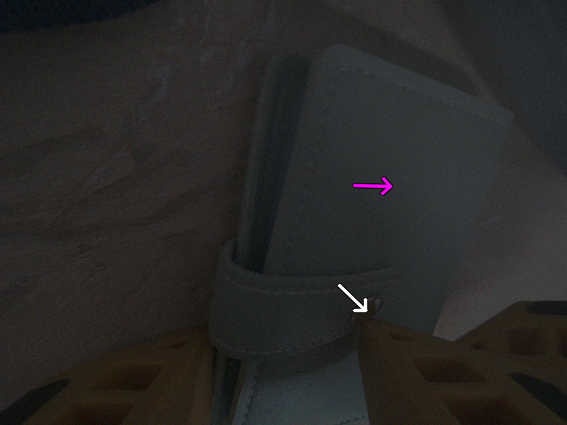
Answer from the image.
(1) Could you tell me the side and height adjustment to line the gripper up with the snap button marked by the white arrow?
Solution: Before approaching the snap button marked by the white arrow, the arm must first move 2.0 centimeters right and 1.2 centimeters up.
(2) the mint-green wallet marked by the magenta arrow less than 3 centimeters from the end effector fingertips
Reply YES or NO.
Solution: NO
